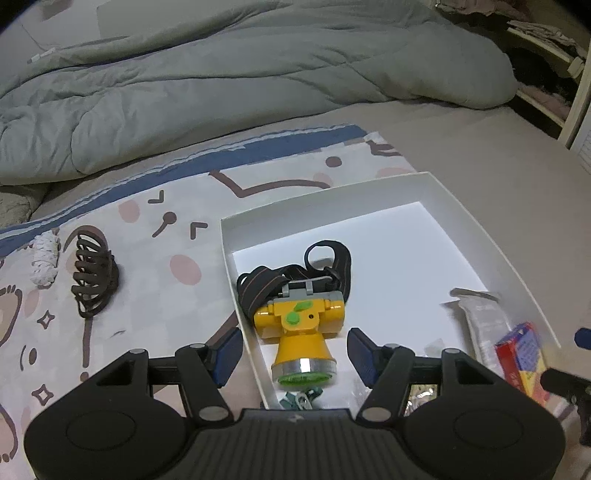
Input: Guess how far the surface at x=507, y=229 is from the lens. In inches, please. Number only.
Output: 13.4
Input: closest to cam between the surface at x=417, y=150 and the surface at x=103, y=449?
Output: surface at x=103, y=449
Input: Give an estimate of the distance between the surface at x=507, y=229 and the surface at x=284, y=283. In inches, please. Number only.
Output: 14.7
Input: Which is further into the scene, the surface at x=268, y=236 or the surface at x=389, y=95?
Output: surface at x=389, y=95
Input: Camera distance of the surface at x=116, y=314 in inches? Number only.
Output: 10.1
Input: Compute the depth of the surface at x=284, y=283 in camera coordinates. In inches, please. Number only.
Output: 8.6
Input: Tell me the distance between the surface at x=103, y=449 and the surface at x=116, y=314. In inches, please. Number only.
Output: 10.6
